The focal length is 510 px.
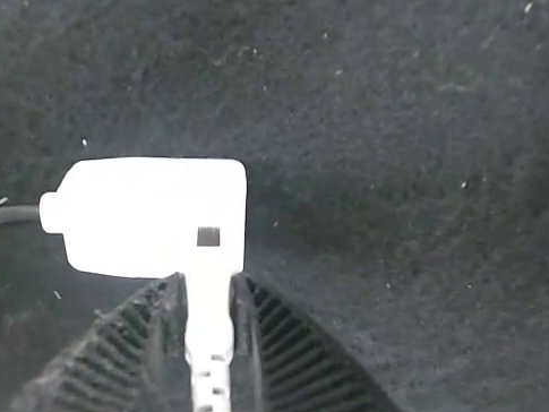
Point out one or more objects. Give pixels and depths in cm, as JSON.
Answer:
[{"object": "white socket block", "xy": [154, 217], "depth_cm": 13.3}, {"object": "slim white plug", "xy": [211, 344], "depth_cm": 12.0}, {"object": "black cloth", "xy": [423, 92], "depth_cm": 12.6}]

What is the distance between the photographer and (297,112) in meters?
0.129

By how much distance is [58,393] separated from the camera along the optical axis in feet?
0.281

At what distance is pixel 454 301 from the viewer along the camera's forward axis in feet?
0.540

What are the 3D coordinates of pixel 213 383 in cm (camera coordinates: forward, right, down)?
(11.8, -1.4, 4.1)

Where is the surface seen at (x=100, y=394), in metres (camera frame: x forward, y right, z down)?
(0.087, -0.030, 0.033)

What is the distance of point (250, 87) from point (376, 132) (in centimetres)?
3.4

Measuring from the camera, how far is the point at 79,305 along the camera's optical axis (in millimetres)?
164

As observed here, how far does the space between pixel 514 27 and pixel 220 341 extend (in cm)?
9.6

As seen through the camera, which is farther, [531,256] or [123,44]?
[531,256]

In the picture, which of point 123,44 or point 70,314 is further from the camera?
point 70,314

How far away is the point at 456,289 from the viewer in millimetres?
162

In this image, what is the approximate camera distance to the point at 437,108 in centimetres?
12.9

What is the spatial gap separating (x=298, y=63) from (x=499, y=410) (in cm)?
15.1

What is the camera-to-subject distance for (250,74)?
12.2cm

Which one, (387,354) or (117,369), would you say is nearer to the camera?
(117,369)

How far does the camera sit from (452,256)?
155 mm

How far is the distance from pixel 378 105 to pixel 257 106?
0.029 metres
